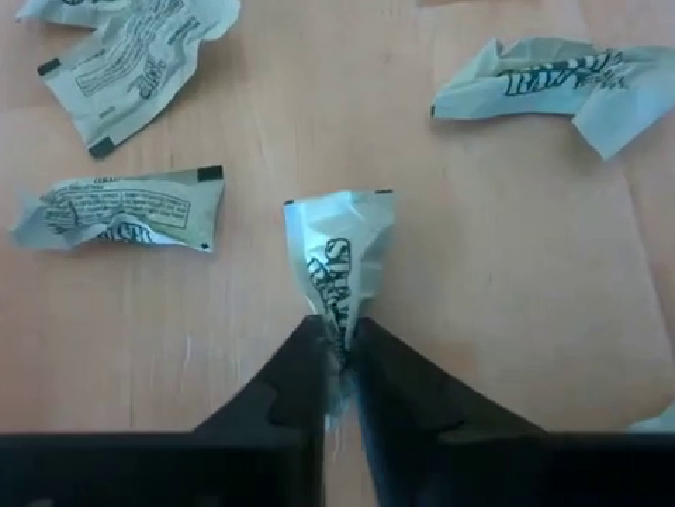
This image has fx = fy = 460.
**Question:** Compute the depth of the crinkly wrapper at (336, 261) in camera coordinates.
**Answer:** Approximately 10.4 centimetres

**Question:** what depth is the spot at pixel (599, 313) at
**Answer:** Approximately 11.0 centimetres

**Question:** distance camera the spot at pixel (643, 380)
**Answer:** Approximately 10.7 centimetres

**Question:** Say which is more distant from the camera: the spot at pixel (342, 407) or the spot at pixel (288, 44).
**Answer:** The spot at pixel (288, 44)

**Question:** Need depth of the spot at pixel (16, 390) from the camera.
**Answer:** Approximately 11.0 centimetres

